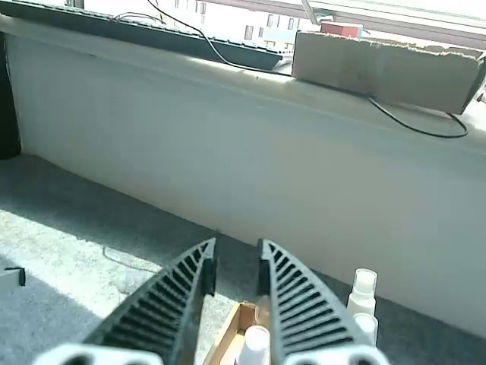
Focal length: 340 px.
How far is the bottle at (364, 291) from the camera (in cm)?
27.8
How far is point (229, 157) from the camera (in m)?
0.49
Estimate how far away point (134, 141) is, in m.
0.56
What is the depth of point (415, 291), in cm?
45.0
